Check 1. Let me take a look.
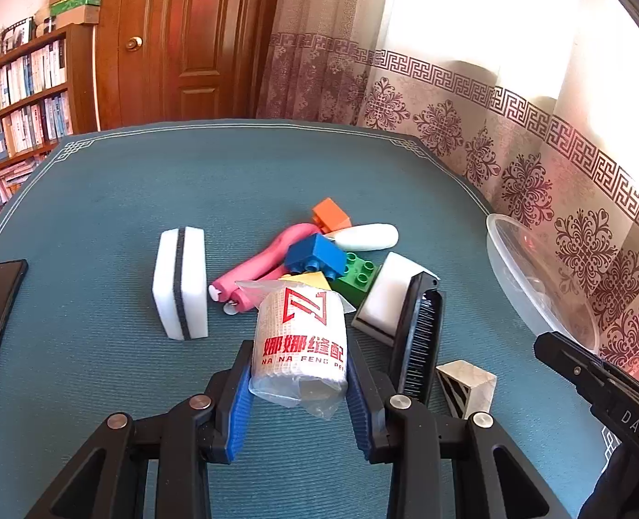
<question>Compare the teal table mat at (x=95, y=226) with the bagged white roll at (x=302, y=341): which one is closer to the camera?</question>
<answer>The bagged white roll is nearer.</answer>
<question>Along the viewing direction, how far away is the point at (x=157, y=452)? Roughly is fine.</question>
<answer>Close to 54 millimetres.</answer>
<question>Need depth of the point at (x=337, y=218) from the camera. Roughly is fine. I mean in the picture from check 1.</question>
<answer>Depth: 240 millimetres.</answer>
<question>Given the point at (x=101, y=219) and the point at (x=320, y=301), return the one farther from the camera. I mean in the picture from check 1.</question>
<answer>The point at (x=101, y=219) is deeper.</answer>
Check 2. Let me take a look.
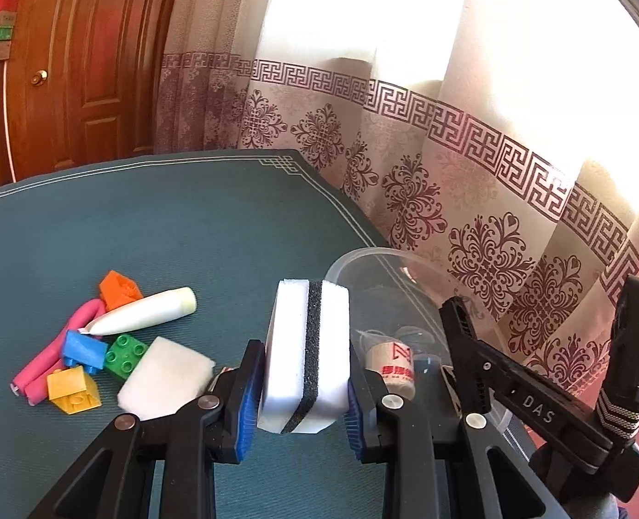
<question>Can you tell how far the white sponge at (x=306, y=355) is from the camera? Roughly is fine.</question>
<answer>Its depth is about 89 millimetres.</answer>
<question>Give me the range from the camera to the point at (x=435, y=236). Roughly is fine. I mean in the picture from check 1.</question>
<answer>Somewhere near 310 millimetres.</answer>
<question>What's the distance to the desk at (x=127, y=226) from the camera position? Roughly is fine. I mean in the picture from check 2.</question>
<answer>I'd estimate 278 millimetres.</answer>
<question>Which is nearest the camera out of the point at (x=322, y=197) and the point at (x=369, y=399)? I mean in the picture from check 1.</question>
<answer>That would be the point at (x=369, y=399).</answer>
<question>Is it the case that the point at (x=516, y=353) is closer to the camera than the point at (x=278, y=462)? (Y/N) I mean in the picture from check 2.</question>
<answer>N</answer>
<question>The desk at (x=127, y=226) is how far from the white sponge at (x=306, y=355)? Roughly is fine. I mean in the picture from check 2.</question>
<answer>About 300 millimetres apart.</answer>
